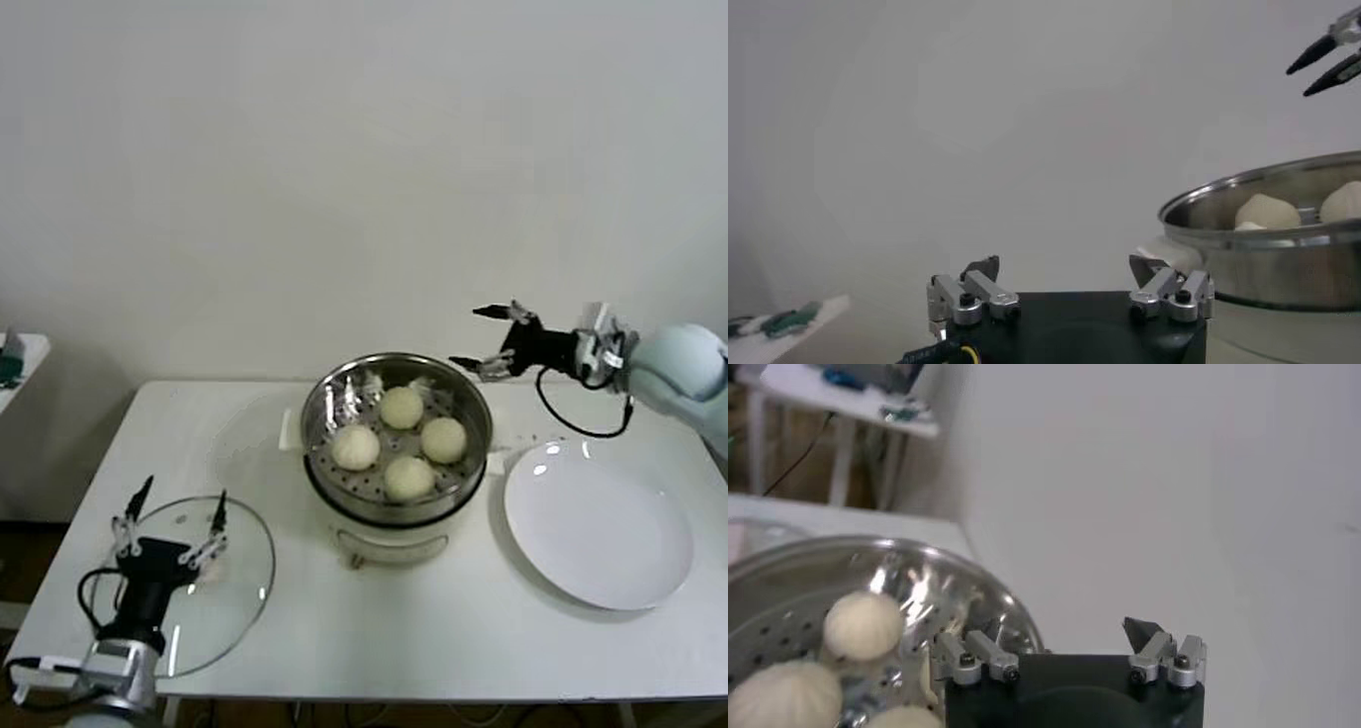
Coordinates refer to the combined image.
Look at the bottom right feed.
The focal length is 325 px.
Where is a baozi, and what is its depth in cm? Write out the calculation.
Position in the image: (862, 626)
Endpoints: (855, 661), (870, 593)
Size in the image = sqrt((870 - 855)^2 + (661 - 593)^2) = 70 px
Actual size ≈ 6.8 cm
Distance = focal length * actual size / size in the image = 325 * 6.8 / 70 = 31.6 cm
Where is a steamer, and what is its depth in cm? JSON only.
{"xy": [786, 563], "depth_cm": 31.8}
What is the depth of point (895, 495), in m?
1.56
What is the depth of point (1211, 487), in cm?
36.8
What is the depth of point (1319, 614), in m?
0.28
